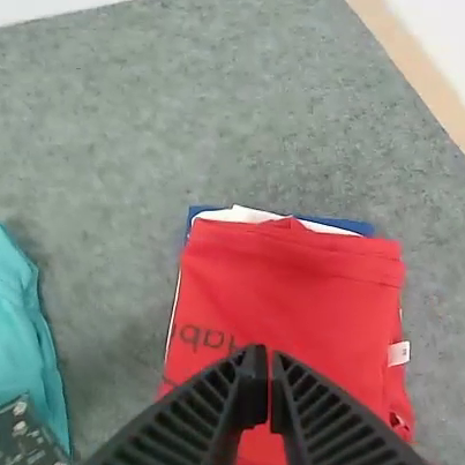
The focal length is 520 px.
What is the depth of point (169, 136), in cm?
43.8
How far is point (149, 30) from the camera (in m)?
0.483
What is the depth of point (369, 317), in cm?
34.3
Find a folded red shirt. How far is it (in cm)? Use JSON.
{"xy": [293, 299], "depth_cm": 34.7}
